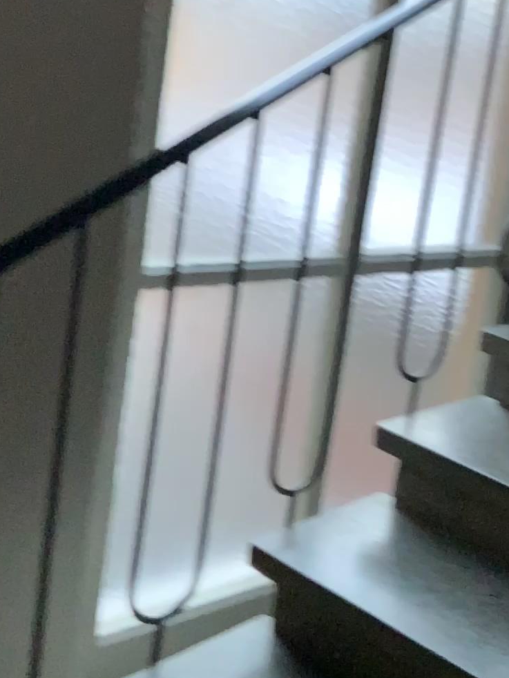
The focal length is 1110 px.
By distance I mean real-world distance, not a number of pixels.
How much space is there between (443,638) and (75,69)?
3.56 feet

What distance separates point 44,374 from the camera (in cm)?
198

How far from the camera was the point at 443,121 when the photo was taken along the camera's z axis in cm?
307

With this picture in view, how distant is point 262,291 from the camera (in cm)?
263

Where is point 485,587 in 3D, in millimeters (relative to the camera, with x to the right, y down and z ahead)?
(398, 426, 1947)

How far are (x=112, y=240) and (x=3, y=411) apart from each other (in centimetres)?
35

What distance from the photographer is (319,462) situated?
2871mm

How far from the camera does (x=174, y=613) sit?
228cm

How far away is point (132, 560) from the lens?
238cm

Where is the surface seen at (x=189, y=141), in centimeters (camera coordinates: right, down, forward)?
(-10, -31, 175)

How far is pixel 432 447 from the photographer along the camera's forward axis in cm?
211

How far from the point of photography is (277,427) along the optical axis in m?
2.77

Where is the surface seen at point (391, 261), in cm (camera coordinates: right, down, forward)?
(32, -18, 260)

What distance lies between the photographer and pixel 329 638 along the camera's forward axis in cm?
191
